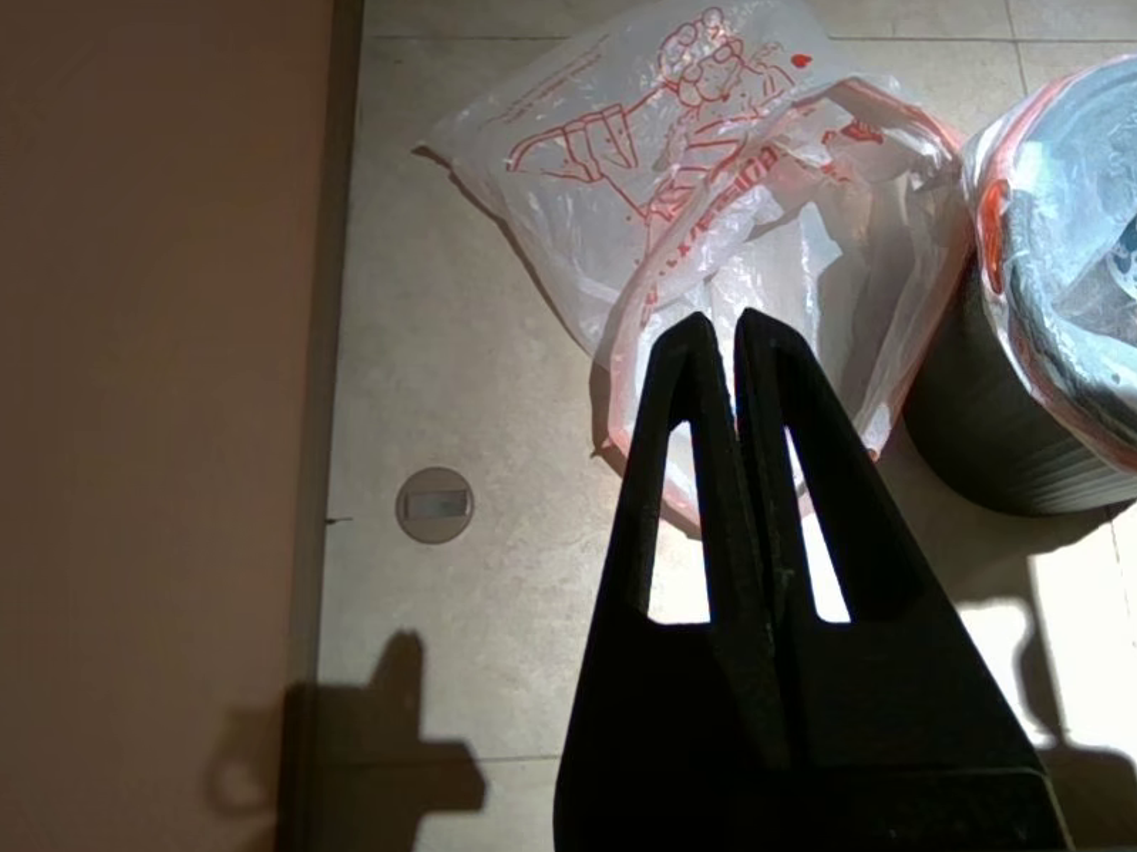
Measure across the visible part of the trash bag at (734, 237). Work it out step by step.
Actual size ≈ 32.7 cm
Opposite edges: (572, 333), (933, 120)
Apparent size = √((933 - 572)² + (333 - 120)²) = 419 px
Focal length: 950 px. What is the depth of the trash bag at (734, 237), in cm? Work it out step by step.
Depth = focal length × actual size / apparent size = 950 × 32.7 / 419 = 74.1 cm
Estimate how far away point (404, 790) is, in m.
0.678
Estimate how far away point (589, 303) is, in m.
0.778
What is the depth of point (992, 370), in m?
0.587
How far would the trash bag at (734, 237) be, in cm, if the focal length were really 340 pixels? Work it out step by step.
Depth = focal length × actual size / apparent size = 340 × 32.7 / 419 = 26.5 cm
